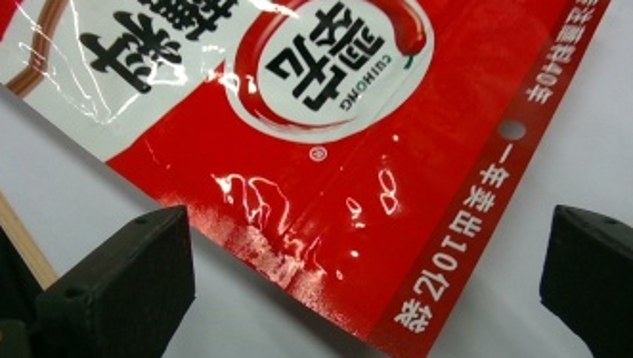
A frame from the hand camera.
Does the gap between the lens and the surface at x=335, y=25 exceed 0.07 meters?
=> Yes.
